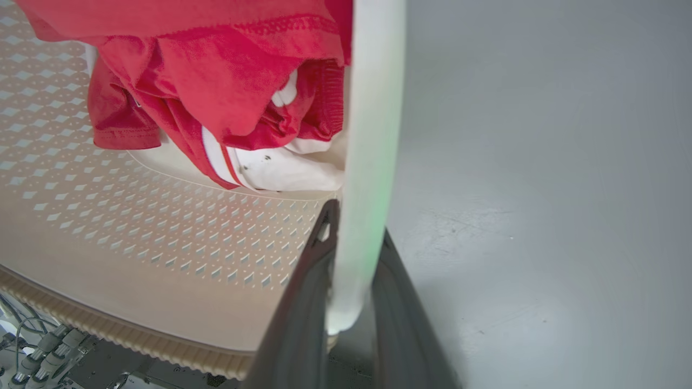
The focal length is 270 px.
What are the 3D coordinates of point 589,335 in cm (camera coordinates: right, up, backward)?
(32.5, -19.3, -33.5)

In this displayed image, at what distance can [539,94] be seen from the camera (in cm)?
24.9

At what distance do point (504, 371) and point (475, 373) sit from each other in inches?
1.69

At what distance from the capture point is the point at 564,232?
0.959ft

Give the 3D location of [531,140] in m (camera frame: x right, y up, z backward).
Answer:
(0.190, 0.052, -0.266)

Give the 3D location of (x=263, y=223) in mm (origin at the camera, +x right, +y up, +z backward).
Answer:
(-71, -29, -235)

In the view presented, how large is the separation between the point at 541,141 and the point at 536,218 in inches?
3.41

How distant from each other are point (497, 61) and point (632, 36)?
0.110 meters

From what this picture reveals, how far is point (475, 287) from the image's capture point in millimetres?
347

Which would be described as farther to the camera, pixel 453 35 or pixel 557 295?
pixel 557 295

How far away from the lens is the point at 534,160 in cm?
27.2

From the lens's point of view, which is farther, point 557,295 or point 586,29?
point 557,295

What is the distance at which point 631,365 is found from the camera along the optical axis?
0.338 meters

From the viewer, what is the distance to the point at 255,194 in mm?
263

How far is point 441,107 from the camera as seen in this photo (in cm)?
27.3

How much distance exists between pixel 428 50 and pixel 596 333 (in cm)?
41.5

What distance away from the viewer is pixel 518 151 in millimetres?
272

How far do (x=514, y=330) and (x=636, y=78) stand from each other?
1.073ft

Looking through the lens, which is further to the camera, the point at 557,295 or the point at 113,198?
the point at 557,295

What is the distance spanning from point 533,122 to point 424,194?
0.130 meters

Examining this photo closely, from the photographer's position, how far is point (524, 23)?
0.229 m
